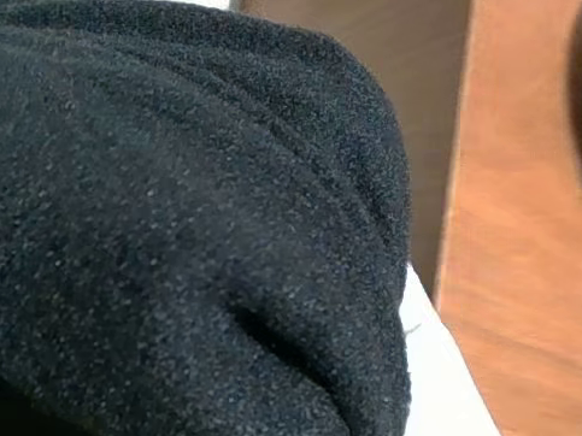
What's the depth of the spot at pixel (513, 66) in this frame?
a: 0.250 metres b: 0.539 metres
a: 0.250 metres
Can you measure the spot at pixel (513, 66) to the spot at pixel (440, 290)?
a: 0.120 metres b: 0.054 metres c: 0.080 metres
c: 0.080 metres
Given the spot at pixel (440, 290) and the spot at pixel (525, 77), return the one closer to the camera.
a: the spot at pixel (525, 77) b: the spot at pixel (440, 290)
b: the spot at pixel (440, 290)
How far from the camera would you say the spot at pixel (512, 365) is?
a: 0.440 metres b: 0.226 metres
b: 0.226 metres
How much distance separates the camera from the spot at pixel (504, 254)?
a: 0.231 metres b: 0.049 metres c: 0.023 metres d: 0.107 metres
a: 0.231 metres
